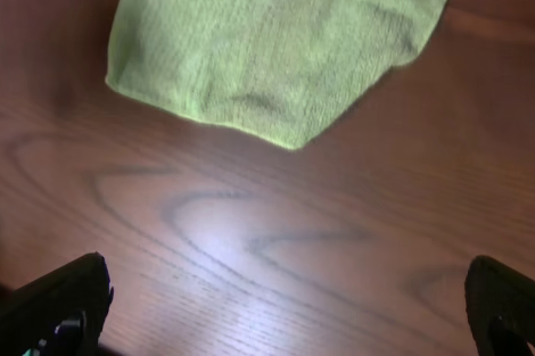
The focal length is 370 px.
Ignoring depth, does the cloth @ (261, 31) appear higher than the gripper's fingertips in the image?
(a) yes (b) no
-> a
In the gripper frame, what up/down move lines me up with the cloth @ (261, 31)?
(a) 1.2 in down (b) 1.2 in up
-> b
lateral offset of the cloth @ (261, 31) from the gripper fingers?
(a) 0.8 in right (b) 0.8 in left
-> b
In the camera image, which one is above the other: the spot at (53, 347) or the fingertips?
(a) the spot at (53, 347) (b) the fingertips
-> b
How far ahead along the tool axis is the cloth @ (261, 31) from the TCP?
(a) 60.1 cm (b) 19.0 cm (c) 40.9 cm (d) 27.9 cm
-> d
